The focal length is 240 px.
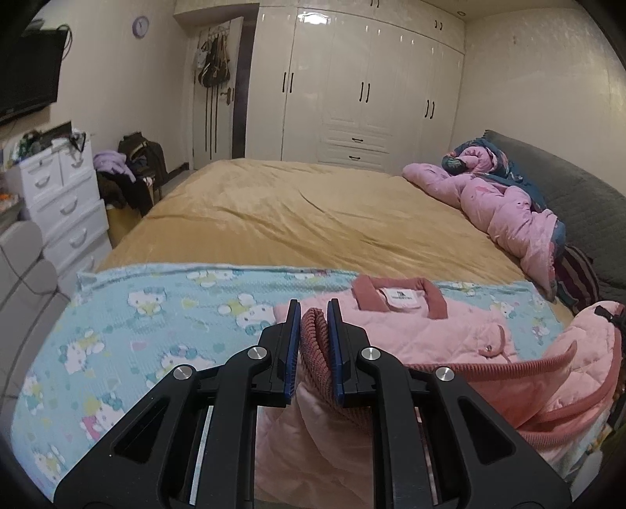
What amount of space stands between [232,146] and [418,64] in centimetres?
232.4

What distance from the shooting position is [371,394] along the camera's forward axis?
2.50 inches

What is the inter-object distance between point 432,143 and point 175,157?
317.6 centimetres

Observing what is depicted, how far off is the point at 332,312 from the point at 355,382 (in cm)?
4.1

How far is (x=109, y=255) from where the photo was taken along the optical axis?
544 mm

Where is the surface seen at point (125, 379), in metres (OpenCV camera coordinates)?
(-0.315, 0.218, 0.269)

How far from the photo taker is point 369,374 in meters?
0.071

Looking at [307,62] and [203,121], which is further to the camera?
[203,121]

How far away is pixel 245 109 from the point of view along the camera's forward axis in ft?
7.062

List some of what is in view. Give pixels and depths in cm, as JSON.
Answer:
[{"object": "collar", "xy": [371, 295], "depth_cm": 48.7}]

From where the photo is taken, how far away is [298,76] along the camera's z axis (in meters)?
1.973

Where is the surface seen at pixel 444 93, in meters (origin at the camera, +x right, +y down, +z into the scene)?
(1.538, -1.819, 2.063)

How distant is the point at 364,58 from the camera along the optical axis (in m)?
1.878

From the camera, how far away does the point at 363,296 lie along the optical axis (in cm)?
48.5

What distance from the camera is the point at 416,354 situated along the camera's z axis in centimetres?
31.9

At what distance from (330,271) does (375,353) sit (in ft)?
1.712

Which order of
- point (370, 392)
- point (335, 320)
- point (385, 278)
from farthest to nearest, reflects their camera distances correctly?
point (385, 278) > point (335, 320) > point (370, 392)

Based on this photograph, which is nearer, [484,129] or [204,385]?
[204,385]
